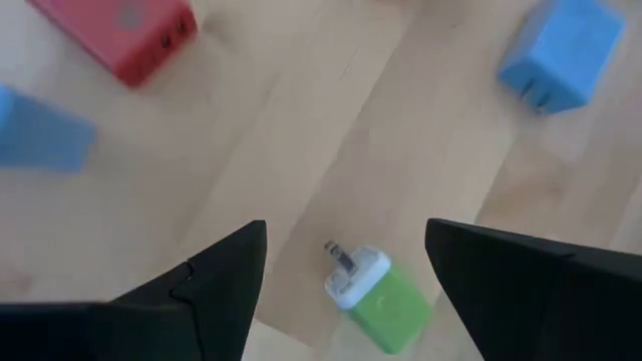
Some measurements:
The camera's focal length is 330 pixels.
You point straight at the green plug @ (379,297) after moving 1.7 cm to the right and 4.8 cm down.
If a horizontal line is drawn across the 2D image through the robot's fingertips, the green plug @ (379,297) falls below it.
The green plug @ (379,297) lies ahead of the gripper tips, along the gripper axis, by 2.6 cm.
